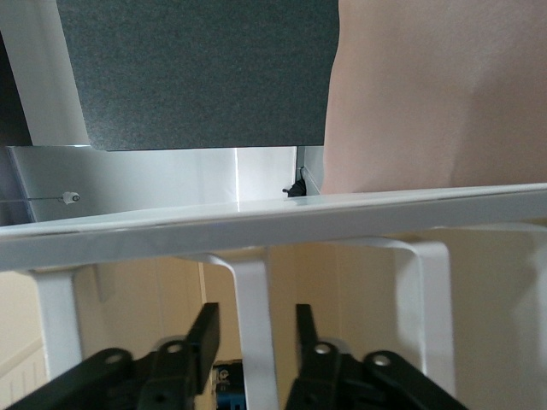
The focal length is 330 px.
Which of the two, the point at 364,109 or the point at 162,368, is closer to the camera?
the point at 162,368

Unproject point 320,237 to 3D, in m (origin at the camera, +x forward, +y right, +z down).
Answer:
(0.113, 0.015, 0.010)

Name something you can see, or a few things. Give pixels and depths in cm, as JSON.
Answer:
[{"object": "white handle bar", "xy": [257, 325], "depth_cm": 11.7}]

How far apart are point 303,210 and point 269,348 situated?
5.1cm

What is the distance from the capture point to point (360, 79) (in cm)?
41.5

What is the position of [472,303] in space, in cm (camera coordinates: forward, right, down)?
(19.5, 11.7, 5.7)

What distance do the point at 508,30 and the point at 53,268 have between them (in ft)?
0.857

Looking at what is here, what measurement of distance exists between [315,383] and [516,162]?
181 mm

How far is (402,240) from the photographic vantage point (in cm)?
12.1

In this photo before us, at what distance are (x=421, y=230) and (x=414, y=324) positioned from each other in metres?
0.039

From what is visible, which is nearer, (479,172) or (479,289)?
(479,289)

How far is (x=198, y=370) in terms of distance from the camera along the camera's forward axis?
123 millimetres

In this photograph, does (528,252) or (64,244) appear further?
(528,252)

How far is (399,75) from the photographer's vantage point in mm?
320

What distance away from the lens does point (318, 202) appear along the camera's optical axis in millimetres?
129

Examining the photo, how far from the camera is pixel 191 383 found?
0.306 ft

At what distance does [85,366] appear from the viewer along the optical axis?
10.4 cm

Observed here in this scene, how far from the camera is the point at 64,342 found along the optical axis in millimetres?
112
